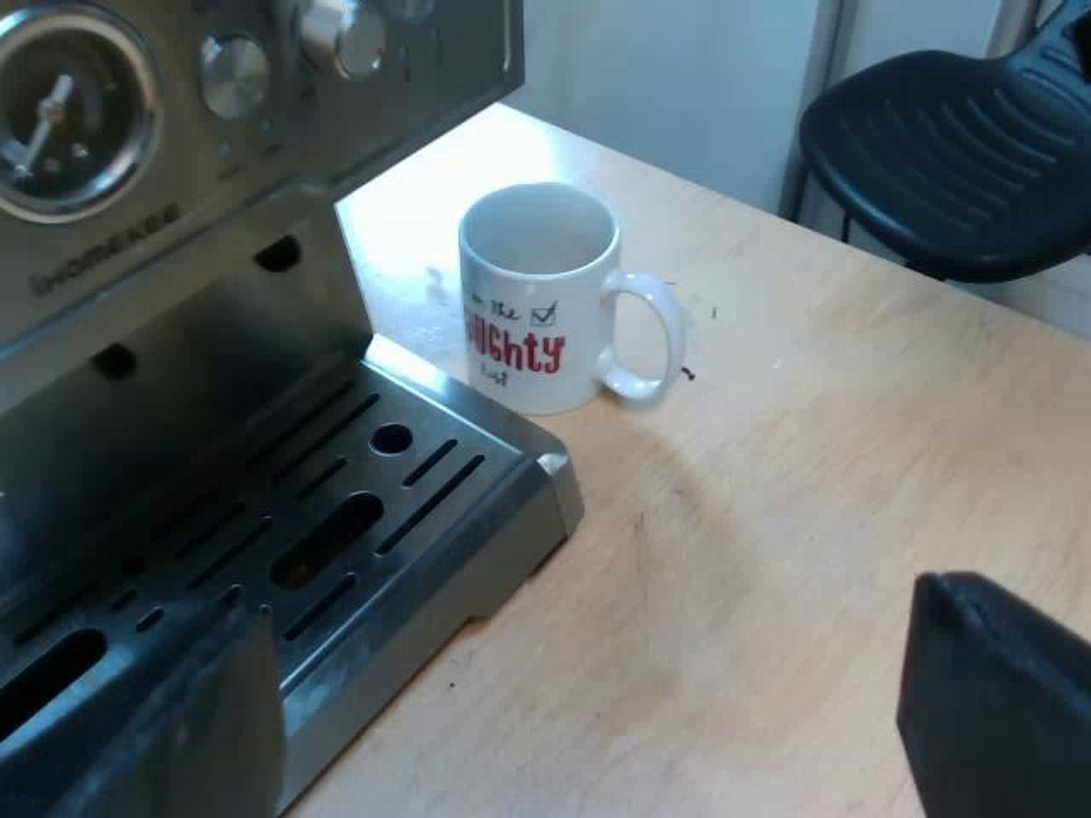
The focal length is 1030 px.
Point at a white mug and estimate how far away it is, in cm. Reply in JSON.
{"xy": [542, 345], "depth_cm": 50.5}
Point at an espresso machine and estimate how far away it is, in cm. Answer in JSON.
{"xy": [259, 510], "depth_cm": 42.6}
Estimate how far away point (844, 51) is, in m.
1.247
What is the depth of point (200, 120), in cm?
24.0
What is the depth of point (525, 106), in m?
1.594
